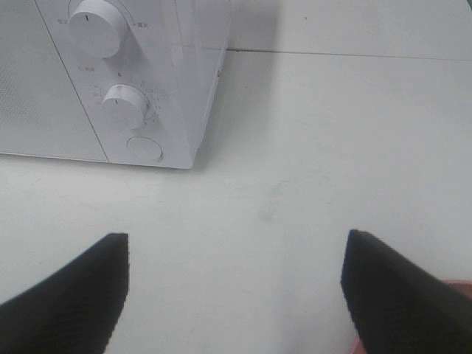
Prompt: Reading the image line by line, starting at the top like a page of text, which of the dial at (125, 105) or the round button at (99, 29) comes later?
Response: the dial

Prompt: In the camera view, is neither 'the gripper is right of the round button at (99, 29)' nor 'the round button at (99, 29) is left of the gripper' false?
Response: yes

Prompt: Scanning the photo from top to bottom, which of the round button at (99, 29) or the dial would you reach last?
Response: the dial

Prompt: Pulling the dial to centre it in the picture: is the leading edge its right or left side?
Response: right

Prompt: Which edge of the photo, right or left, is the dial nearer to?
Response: left

